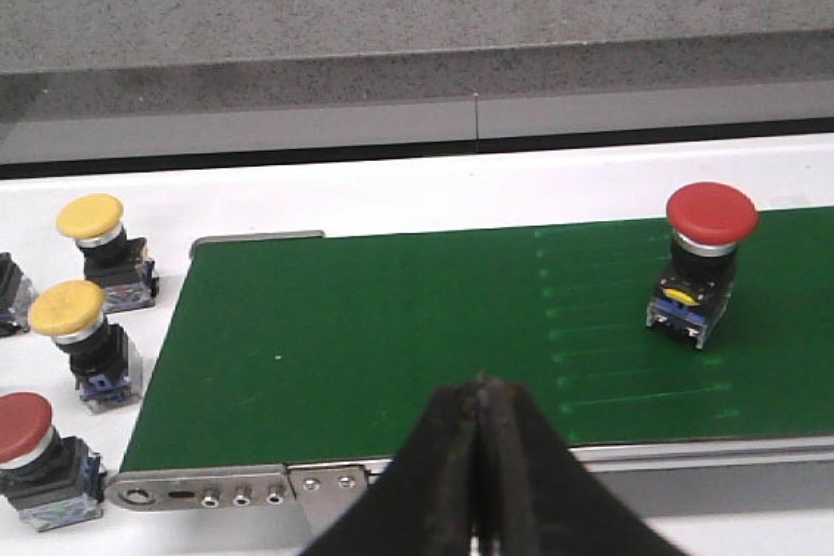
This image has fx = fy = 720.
The yellow button near column 67, row 307, when compared with the round red button cap near column 709, row 211 in the photo, sits on the left.
Relative to the green conveyor belt near column 310, row 347, the round red button cap near column 709, row 211 is, in the camera's directions, 19.1 cm right, 6.6 cm up and 4.1 cm back.
The round red button cap near column 709, row 211 is the target; the vertical direction the yellow button near column 67, row 307 needs to travel in the image is up.
